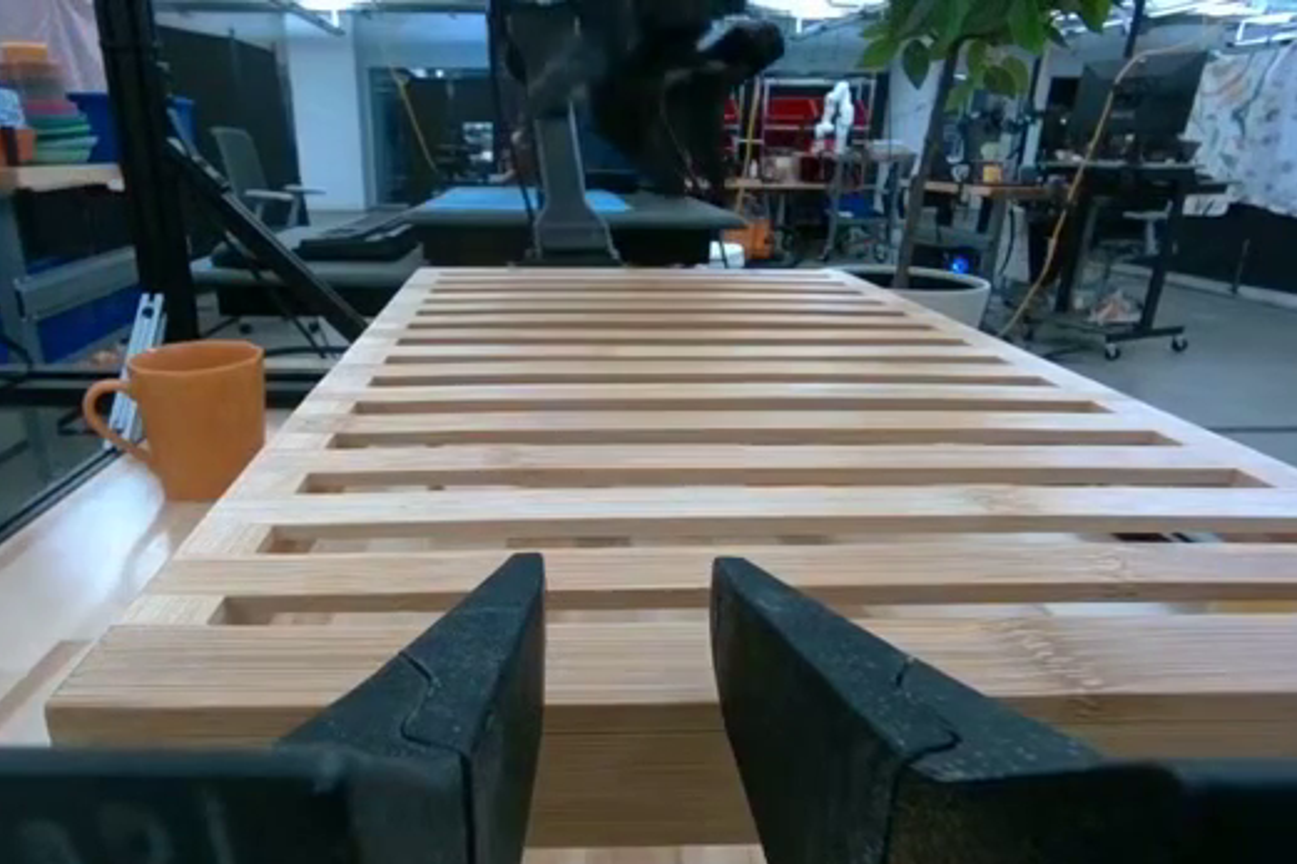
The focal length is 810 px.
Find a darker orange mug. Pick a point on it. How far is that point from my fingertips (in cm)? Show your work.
Where the fingertips would meet: at (637, 590), depth ≈ 10.9 cm
Darker orange mug: at (197, 417), depth ≈ 57.4 cm
Forward = object depth - fingertip depth = 57.4 - 10.9 = 46.5 cm
Right of the fingertips ≈ -26.8 cm
Down from the fingertips ≈ -4.4 cm
Straight-line distance = sqrt(forward^2 + right^2 + down^2) = sqrt(46.5^2 + (-26.8)^2 + (-4.4)^2) = 53.9 cm
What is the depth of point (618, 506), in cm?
17.2
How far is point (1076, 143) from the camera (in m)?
4.56
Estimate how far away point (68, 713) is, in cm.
11.3
